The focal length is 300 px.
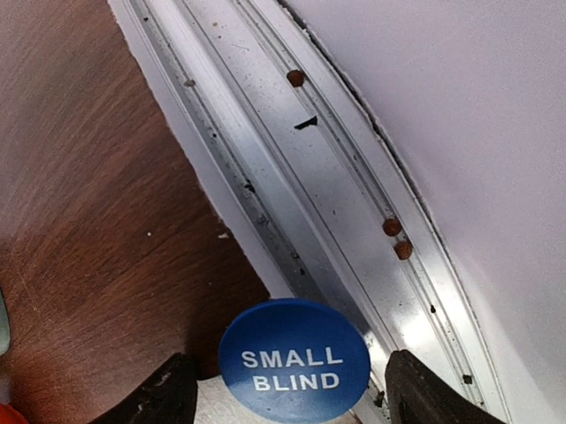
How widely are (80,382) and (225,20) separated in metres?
0.20

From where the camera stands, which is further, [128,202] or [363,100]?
[363,100]

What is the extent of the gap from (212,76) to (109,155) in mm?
48

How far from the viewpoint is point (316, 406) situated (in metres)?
0.08

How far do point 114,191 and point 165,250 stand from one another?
29mm

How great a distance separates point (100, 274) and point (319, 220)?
0.303 feet

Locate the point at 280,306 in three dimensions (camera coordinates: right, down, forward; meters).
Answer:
(-0.002, 0.027, 0.082)

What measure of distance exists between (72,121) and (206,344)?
0.328 ft

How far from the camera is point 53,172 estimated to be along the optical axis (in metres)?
0.10

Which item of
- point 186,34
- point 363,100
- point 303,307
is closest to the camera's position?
point 303,307

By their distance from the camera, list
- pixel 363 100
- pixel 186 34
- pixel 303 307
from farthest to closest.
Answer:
pixel 363 100 > pixel 186 34 > pixel 303 307

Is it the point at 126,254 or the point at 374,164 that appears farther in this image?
the point at 374,164

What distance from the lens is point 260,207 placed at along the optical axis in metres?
0.11

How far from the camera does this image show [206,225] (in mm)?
88

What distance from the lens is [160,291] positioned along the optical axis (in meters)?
0.09

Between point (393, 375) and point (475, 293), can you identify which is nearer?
point (393, 375)

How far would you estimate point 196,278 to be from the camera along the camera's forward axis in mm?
90

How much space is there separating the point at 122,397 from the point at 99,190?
9.1 cm

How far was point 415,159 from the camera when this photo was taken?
111mm

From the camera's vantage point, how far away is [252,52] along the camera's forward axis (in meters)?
0.13

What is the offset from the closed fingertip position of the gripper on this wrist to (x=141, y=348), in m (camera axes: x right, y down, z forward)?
(-0.057, -0.002, 0.005)

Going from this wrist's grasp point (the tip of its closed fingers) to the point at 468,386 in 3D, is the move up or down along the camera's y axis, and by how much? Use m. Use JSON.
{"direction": "down", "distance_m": 0.043}

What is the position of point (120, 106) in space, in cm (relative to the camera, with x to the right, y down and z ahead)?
(-5.9, -3.7, 9.1)

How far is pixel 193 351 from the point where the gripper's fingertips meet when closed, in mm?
35

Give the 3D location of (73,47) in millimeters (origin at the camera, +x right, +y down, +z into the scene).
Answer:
(-92, -70, 94)

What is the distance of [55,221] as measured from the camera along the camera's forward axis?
0.329 ft

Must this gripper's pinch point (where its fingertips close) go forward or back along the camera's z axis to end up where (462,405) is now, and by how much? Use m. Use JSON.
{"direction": "back", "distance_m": 0.037}
